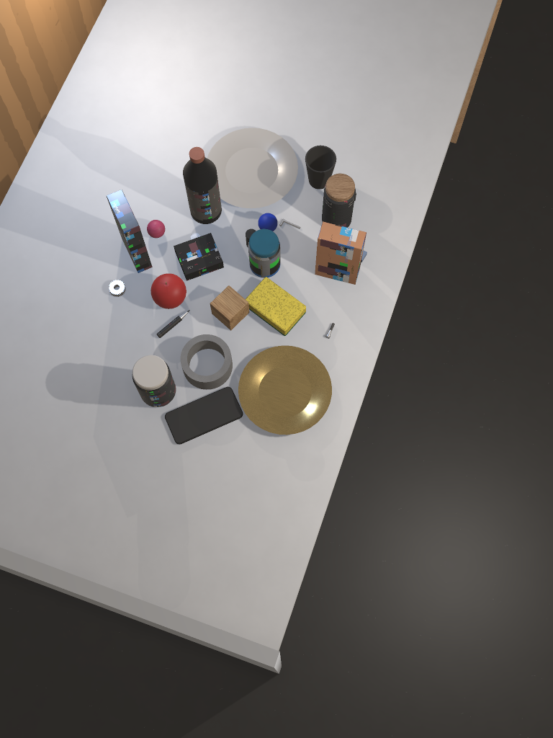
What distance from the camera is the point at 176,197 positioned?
1.96 meters

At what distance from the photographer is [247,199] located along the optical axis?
194.0 cm

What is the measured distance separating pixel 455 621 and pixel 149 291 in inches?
47.65

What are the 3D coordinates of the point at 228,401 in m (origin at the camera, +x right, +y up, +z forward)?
(-0.097, -0.067, 1.788)

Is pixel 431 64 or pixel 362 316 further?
pixel 431 64

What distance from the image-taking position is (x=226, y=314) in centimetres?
180.0

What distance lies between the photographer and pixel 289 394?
1797mm

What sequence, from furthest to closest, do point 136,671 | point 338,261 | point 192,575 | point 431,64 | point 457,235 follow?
point 457,235 → point 136,671 → point 431,64 → point 338,261 → point 192,575

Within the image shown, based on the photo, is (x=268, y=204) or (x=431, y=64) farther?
(x=431, y=64)

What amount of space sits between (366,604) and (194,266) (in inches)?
41.75

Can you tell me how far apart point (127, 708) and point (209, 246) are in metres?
1.23

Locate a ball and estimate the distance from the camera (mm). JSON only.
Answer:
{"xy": [155, 228], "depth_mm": 1888}

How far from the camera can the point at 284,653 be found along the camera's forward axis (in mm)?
2311

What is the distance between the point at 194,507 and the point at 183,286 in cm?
45.7

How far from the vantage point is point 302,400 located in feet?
5.88

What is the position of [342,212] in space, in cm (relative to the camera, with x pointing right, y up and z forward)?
(13.8, 32.7, 184.1)

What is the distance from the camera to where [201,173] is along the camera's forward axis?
1.76 metres

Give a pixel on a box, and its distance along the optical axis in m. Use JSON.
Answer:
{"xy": [199, 256], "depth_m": 1.874}

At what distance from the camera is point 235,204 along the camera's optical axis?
6.338 feet
